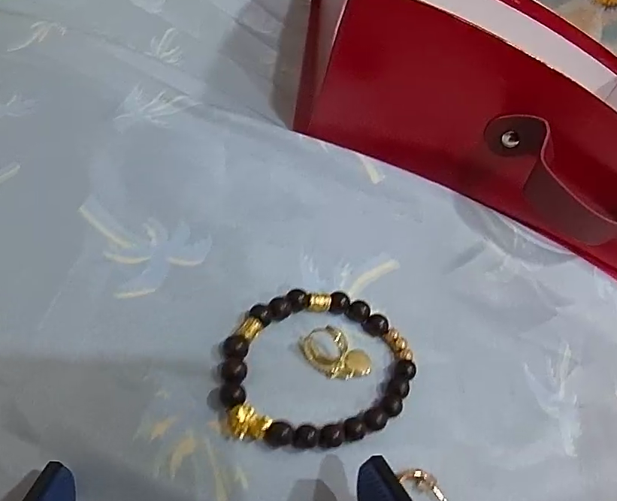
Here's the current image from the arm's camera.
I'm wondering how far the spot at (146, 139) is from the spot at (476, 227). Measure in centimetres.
15.9 centimetres
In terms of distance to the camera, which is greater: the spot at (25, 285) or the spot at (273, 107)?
the spot at (273, 107)
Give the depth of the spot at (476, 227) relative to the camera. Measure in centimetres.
21.5 centimetres
